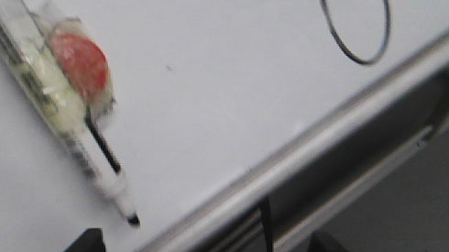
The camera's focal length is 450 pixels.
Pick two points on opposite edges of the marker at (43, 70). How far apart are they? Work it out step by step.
Actual size ~ 1.5 cm
Edge pixels: (20, 85), (57, 62)
Size in the image = sqrt((57 - 20)**2 + (85 - 62)**2) = 44 px
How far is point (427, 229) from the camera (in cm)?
100.4
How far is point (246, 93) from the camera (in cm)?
21.9
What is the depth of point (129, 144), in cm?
20.3
